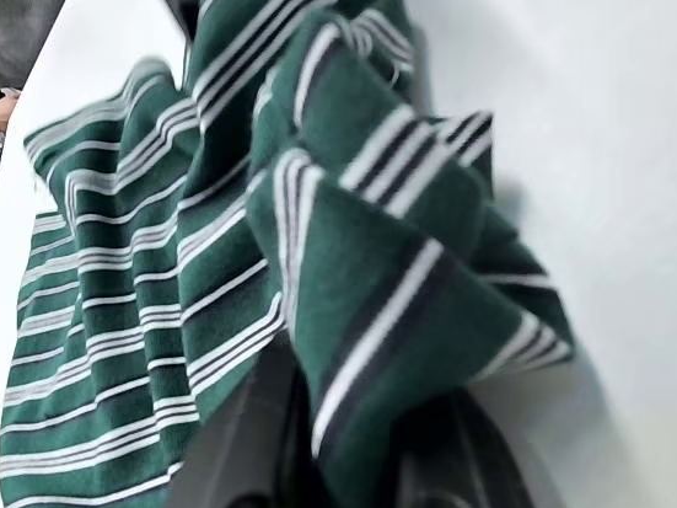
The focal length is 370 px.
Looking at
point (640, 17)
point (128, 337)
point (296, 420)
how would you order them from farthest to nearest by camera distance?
point (128, 337), point (640, 17), point (296, 420)

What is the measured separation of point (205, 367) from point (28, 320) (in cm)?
16.2

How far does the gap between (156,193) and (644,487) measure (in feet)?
0.59

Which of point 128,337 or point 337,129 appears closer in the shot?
point 337,129

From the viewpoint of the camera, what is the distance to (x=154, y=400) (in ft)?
0.39

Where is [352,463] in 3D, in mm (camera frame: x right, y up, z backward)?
(2, -33, -55)

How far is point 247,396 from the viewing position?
0.06 m

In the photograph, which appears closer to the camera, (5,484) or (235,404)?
(235,404)

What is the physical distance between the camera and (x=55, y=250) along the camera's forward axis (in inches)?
8.31

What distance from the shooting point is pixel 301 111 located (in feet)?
0.26

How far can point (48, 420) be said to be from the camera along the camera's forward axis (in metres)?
0.16

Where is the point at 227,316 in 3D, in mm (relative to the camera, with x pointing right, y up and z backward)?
(-32, -18, -106)

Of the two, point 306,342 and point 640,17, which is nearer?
point 306,342

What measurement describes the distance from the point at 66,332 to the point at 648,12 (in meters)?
0.24

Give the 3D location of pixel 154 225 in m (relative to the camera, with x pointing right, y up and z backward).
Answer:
(-0.075, 0.011, -0.153)

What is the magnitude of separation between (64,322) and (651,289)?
0.23m

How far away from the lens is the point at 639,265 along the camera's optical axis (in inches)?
3.09

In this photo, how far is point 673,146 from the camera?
8.3 centimetres

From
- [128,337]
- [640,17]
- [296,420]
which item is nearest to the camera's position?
[296,420]

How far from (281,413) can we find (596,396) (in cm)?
6.8

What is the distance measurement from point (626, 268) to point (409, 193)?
5.1 centimetres

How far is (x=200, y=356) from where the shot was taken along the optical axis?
108mm

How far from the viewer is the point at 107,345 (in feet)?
0.47
